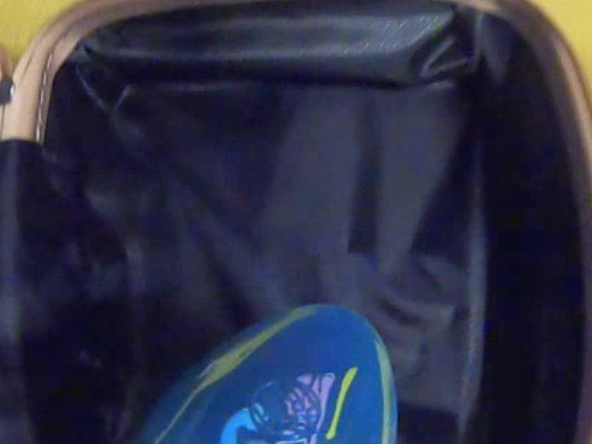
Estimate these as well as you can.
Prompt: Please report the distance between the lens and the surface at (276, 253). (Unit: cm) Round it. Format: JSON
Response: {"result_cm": 21}

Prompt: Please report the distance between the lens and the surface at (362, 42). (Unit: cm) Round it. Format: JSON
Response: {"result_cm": 19}

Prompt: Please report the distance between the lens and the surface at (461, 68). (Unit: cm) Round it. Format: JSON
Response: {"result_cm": 20}

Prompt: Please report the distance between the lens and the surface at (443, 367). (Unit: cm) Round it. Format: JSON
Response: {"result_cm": 21}

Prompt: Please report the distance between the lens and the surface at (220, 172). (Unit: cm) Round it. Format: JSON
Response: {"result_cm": 22}

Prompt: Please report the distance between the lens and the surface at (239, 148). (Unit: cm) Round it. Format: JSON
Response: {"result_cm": 22}

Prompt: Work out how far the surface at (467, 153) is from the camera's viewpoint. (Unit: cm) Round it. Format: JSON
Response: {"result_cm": 22}

